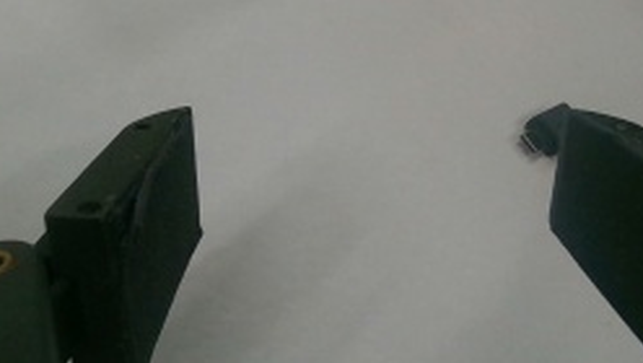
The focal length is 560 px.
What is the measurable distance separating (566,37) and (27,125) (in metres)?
0.205

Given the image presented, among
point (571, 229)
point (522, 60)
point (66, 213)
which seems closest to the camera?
point (66, 213)

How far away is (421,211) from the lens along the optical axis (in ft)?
0.540

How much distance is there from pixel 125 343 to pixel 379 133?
0.116 metres

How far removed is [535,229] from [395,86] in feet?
0.207

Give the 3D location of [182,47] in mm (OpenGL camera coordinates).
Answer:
(-42, 40, -166)

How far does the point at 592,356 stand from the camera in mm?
158

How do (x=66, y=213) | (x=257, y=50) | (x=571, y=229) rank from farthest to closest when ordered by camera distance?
(x=257, y=50) → (x=571, y=229) → (x=66, y=213)

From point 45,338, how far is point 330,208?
4.12 inches

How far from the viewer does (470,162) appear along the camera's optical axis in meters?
0.180

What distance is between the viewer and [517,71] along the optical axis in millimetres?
211

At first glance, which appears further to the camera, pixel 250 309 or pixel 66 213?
pixel 250 309

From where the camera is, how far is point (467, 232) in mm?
166

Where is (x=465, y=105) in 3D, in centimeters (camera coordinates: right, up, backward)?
(4.9, 2.7, -19.2)

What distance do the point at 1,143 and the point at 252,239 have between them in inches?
2.56

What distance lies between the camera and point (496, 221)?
0.171 m

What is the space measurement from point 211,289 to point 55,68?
73 millimetres

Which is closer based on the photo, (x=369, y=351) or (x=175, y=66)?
(x=369, y=351)

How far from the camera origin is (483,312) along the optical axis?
154mm

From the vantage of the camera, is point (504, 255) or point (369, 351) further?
point (504, 255)

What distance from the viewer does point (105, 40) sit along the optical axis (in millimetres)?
158

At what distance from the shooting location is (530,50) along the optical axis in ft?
0.723

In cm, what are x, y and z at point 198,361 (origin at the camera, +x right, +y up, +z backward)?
(-2.7, -3.9, -12.5)
